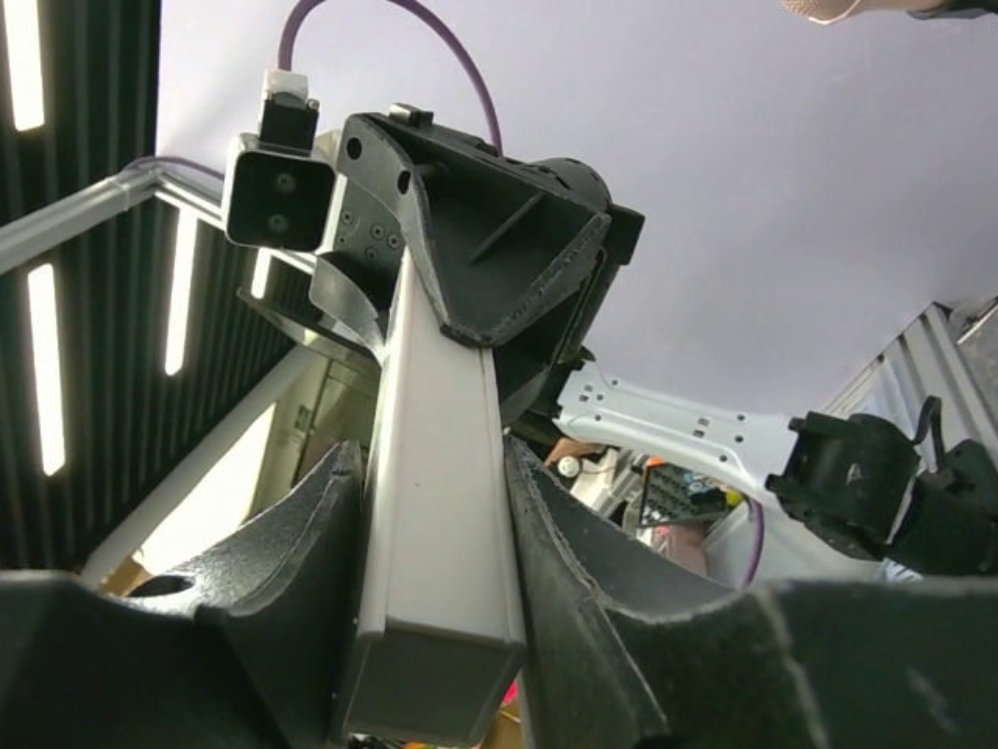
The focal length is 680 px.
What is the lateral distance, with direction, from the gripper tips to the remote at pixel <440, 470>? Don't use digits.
Two millimetres right.
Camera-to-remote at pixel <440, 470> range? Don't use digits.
One hundred twenty-five millimetres.
